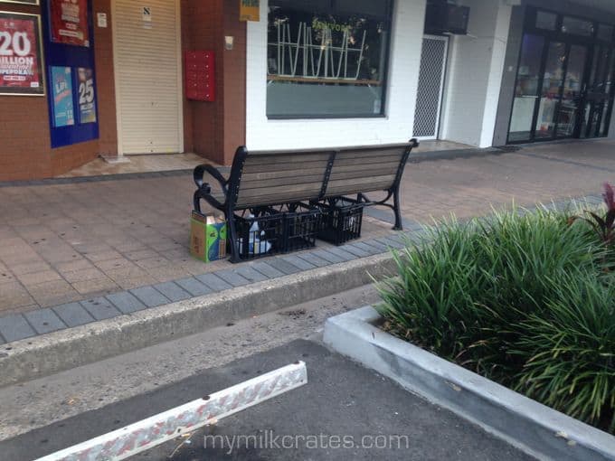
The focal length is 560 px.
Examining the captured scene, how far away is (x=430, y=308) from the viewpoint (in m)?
3.50

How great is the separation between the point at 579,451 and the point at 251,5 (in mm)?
7949

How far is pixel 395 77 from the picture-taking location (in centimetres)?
1134

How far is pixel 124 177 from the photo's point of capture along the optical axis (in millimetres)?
8039

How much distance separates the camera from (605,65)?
16609 mm

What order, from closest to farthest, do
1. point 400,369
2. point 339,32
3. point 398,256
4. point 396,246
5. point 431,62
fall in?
1. point 400,369
2. point 398,256
3. point 396,246
4. point 339,32
5. point 431,62

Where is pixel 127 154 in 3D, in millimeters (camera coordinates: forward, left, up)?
(9570, 3075, 1309)

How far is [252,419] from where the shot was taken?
3006mm

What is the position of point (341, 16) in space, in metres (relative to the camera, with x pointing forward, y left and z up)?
(10.41, -0.63, 3.98)

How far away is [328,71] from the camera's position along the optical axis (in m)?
10.6

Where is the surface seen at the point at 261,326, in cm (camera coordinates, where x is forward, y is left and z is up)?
(423, 35, -73)

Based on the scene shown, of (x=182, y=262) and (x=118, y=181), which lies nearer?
(x=182, y=262)

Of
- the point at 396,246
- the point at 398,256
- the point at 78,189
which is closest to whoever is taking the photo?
the point at 398,256

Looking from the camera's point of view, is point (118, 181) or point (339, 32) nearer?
point (118, 181)

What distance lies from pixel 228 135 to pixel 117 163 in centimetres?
183

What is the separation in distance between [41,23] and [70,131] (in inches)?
62.0

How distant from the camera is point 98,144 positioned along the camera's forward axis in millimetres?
9078

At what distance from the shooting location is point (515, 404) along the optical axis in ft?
9.33

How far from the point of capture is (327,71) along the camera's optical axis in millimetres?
10602

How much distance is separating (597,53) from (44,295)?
663 inches

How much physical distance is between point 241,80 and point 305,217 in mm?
4681

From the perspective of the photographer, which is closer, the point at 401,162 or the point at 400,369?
the point at 400,369

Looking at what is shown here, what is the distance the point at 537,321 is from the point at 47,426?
2.73 meters
